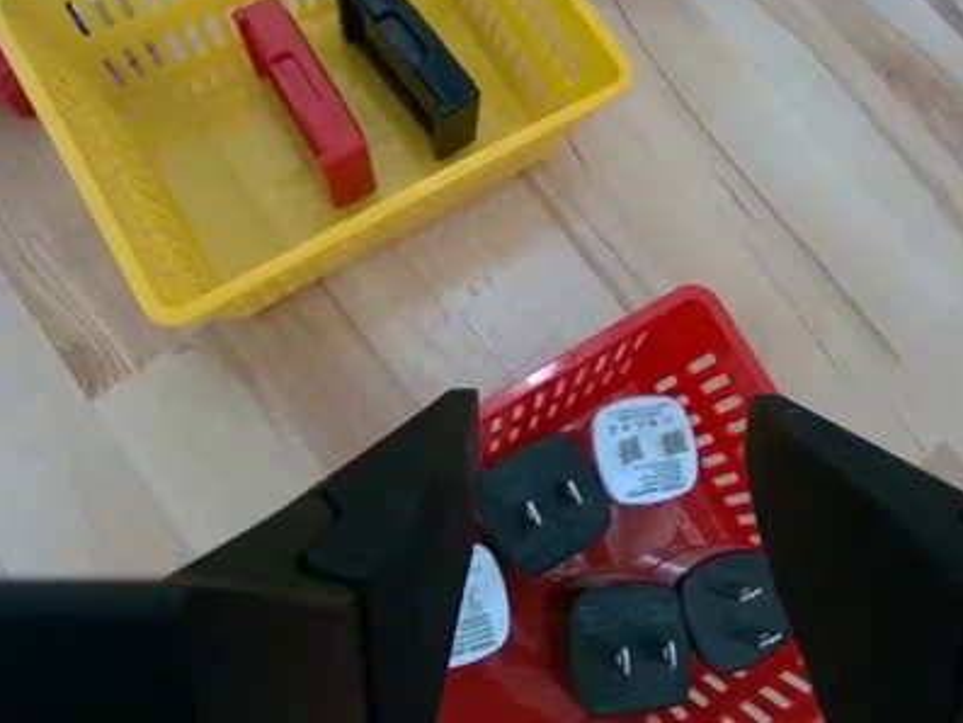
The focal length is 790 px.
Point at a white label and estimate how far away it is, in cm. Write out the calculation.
Location: (646, 454)
Edges: (634, 399), (655, 504)
Apparent span = √((655 − 634)² + (504 − 399)²) = 107 px
Real span ≈ 3.0 cm
Depth = focal length × real span / apparent span = 790 × 3.0 / 107 = 22.1 cm
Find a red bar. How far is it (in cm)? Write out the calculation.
Location: (280, 47)
Edges: (252, 4), (364, 195)
Apparent span = √((364 − 252)² + (195 − 4)²) = 221 px
Real span ≈ 6.8 cm
Depth = focal length × real span / apparent span = 790 × 6.8 / 221 = 24.3 cm
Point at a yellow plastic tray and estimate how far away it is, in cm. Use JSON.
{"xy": [226, 229], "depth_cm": 26.2}
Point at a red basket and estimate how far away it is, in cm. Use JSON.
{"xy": [673, 350], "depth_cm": 23.4}
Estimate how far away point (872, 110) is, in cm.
31.8
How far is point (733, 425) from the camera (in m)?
0.235
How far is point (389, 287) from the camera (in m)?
0.267
